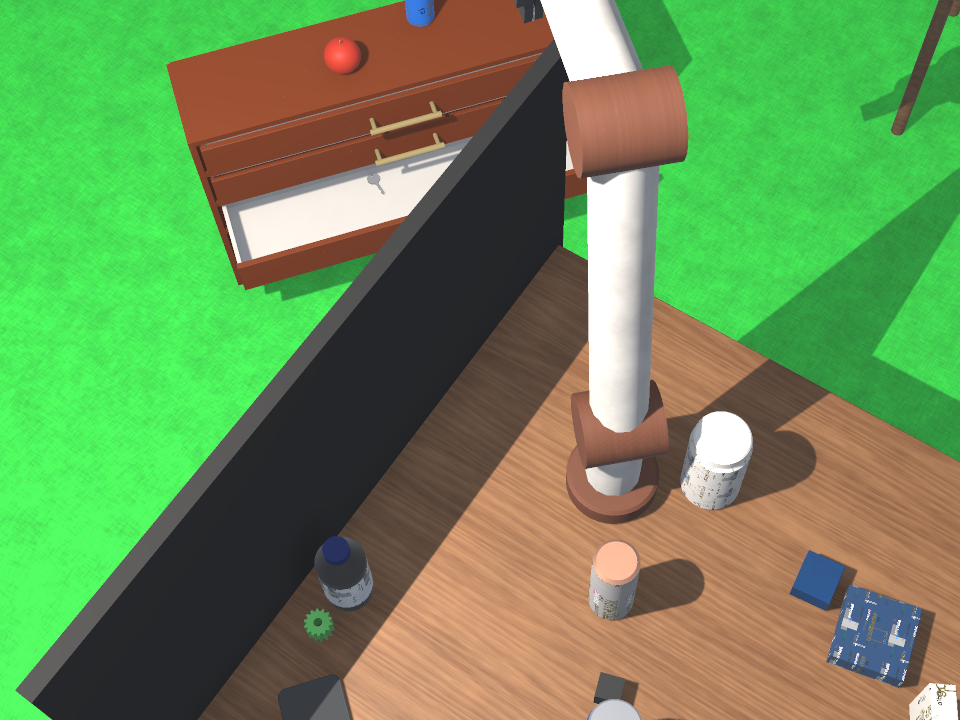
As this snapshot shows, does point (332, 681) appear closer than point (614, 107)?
No

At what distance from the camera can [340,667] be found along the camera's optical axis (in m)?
1.611

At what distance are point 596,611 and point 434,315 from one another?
0.393 meters

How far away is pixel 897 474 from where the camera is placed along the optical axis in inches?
67.00

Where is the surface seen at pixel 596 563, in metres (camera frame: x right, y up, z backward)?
(0.128, -0.223, -1.520)

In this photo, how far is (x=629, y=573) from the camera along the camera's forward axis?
1.513 m

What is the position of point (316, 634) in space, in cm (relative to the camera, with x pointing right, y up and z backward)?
(-19.0, -31.9, -161.1)

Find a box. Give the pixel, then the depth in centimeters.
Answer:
[874, 636], 157.8 centimeters

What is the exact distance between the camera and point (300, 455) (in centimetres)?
145.5

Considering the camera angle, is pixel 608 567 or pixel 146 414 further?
pixel 146 414

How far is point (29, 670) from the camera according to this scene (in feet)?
8.370

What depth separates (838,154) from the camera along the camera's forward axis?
9.962 ft

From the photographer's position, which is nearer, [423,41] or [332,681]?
[332,681]

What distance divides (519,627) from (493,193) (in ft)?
1.663

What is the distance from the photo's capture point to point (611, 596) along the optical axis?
1.547m

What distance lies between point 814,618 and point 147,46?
2257mm

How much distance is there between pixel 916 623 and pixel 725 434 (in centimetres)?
30.7

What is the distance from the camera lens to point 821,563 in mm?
1623

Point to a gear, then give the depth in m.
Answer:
(321,629), 1.609 m
